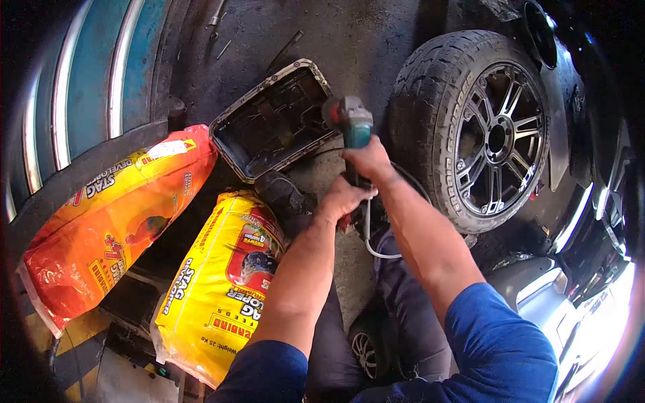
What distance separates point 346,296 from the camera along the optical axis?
1.23 meters

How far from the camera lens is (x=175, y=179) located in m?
0.43

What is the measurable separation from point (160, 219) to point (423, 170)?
0.69 metres

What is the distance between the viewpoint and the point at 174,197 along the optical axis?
0.45 meters

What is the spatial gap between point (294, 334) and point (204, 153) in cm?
55.9

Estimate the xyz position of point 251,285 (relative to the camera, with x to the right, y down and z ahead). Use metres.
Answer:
(-0.176, 0.183, 0.465)

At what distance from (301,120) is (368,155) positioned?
1.047 feet

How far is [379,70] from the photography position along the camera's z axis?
555mm

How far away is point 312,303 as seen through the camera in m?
0.31

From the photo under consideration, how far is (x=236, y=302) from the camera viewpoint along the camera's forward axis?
402mm

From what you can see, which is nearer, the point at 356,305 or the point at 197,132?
the point at 197,132

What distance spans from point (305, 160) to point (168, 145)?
1.495ft

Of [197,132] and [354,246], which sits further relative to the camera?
[354,246]

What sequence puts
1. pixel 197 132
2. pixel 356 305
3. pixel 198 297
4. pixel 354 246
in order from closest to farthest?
pixel 198 297 < pixel 197 132 < pixel 354 246 < pixel 356 305

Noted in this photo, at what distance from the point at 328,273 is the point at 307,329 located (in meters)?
0.10

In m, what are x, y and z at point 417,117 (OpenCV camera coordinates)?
(0.234, -0.233, 0.437)

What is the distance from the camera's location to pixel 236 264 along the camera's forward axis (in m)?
0.48

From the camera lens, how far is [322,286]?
33.2 cm

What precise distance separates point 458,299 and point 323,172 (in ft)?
2.00

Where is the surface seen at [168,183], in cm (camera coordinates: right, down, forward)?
(-38.5, -6.7, 40.8)

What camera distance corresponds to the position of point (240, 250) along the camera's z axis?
0.52 metres

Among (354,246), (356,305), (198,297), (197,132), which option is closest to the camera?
(198,297)
